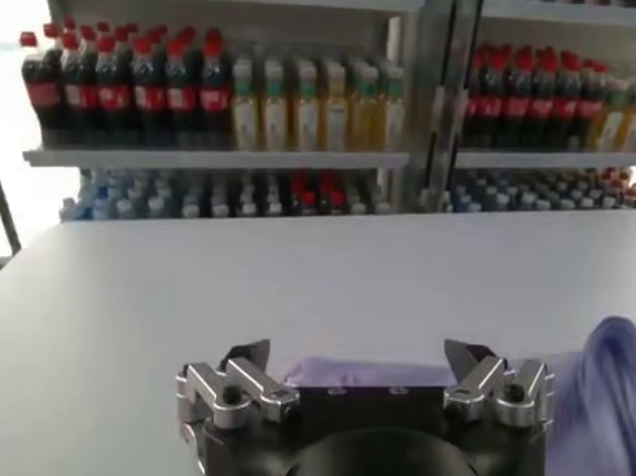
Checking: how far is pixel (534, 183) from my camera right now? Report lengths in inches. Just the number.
53
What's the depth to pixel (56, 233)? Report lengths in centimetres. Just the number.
50
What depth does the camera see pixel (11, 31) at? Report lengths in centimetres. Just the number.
134
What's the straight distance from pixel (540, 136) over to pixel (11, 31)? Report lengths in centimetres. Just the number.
159
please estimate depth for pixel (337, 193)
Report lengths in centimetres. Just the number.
114
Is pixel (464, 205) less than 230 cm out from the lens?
Yep.
